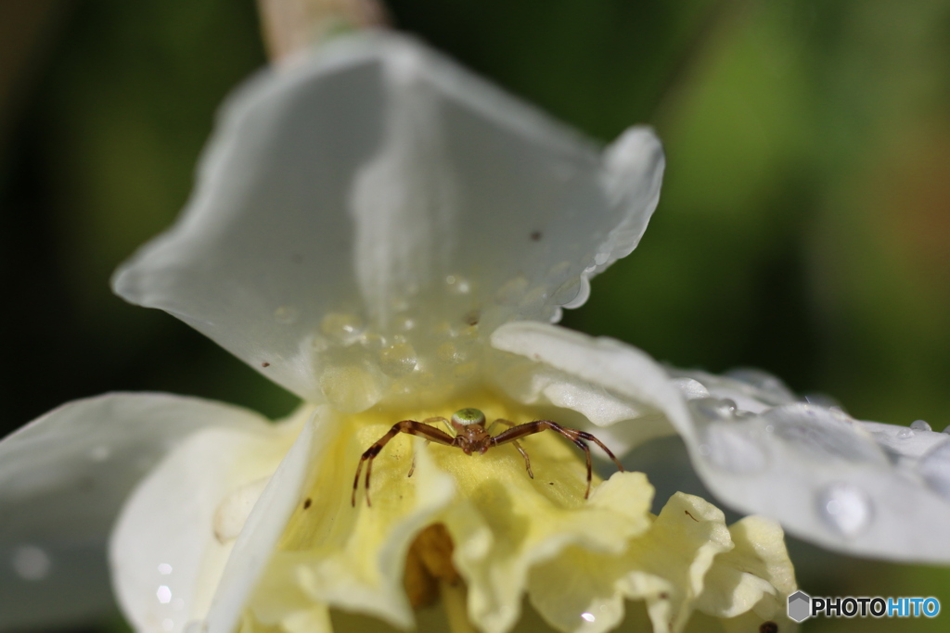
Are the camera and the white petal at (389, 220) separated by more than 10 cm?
no

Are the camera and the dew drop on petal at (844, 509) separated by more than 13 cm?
no

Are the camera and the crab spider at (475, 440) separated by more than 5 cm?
yes

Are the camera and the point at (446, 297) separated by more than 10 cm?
no

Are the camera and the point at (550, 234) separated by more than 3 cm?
yes

